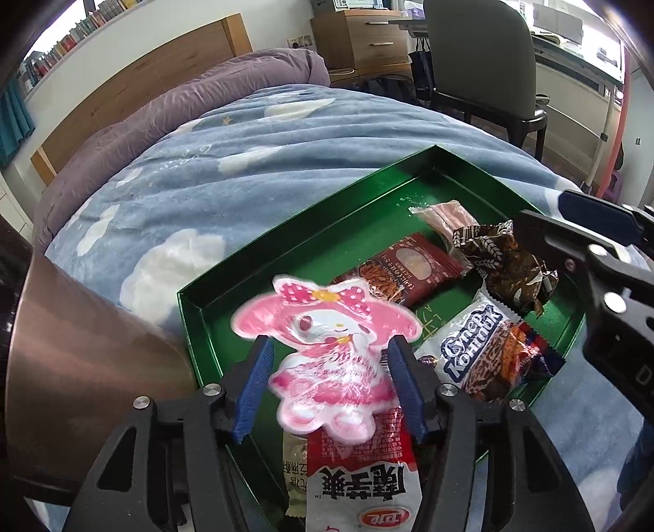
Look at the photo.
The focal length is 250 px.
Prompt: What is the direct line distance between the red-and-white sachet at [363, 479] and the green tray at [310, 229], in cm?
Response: 19 cm

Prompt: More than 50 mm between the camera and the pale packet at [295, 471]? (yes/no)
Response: Yes

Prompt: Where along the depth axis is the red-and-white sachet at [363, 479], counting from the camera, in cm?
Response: 9 cm

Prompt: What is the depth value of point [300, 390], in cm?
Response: 9 cm

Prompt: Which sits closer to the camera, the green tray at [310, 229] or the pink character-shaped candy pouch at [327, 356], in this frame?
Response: The pink character-shaped candy pouch

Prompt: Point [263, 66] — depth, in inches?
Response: 28 in

